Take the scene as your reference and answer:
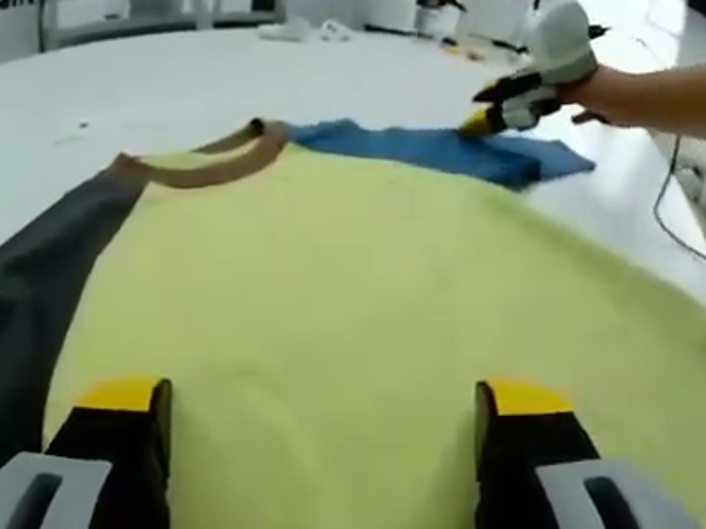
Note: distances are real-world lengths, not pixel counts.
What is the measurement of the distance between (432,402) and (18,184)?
286 millimetres

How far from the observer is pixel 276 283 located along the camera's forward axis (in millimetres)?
170

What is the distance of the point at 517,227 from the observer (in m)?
0.25

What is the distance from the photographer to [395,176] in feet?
0.90

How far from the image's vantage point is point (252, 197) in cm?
21.7

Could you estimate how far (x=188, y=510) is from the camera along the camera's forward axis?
87 mm

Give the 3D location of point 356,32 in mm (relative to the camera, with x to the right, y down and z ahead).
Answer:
(25, -864, 1225)

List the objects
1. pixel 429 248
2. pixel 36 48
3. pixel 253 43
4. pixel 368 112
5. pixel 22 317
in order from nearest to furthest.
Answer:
pixel 22 317 → pixel 429 248 → pixel 368 112 → pixel 253 43 → pixel 36 48

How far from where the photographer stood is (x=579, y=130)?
630 mm

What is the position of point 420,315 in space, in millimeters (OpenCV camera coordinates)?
(31, 24, 172)

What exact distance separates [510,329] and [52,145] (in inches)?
13.97

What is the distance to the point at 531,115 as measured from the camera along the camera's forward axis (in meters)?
0.33

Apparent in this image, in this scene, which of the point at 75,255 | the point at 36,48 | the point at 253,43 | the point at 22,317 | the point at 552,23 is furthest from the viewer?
the point at 36,48

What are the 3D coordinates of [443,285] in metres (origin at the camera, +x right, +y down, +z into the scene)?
(0.046, 0.011, 0.191)

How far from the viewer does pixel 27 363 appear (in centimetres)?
9.8

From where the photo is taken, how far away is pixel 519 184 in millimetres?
323

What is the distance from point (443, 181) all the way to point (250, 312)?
0.627 ft

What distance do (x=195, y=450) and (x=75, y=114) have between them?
0.36 metres

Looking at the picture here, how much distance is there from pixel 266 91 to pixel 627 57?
5.58 meters

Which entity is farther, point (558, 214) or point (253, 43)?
point (253, 43)

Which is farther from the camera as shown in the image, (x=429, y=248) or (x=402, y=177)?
(x=402, y=177)

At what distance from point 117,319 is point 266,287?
0.07 meters

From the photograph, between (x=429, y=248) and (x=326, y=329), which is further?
(x=429, y=248)
